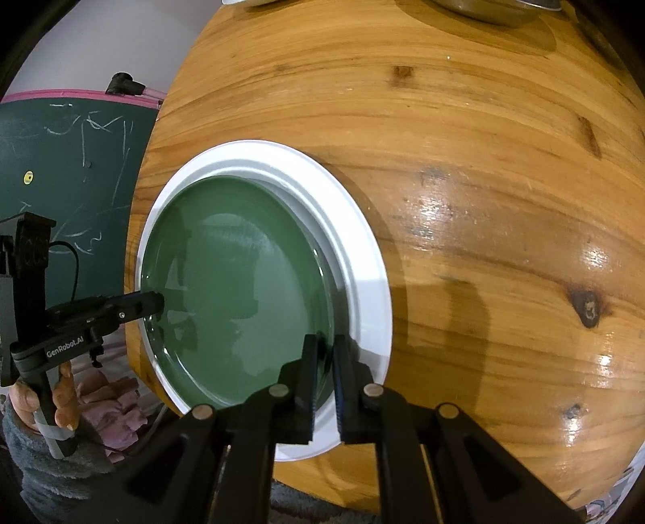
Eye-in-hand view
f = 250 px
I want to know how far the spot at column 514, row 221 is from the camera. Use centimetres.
9.7
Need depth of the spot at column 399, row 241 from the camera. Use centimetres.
12.0
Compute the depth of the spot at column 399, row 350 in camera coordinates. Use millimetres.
123
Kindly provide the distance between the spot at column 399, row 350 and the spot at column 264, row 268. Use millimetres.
87
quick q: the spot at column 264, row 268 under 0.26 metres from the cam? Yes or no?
Yes
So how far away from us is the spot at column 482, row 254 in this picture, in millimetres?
105
